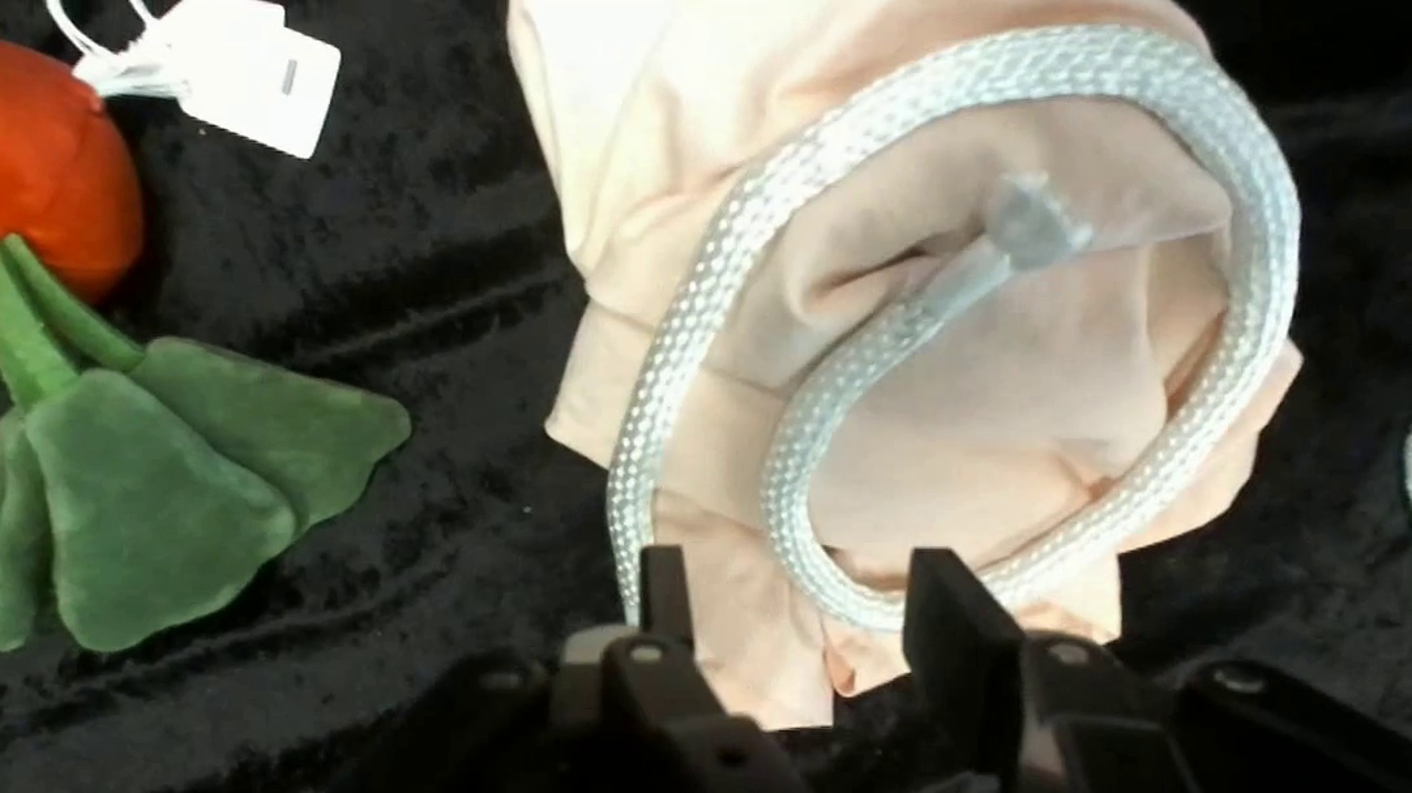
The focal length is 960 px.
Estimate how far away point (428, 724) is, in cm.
10.9
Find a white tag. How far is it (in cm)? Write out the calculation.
Pixel: (260, 93)
Edges: (211, 62), (329, 107)
Size in pixels = √((329 - 211)² + (107 - 62)²) = 126 px
Real size ≈ 3.6 cm
Distance from the camera = focal length · real size / size in pixels = 960 · 3.6 / 126 = 27.4 cm
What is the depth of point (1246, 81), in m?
0.28
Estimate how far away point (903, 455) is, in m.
0.26
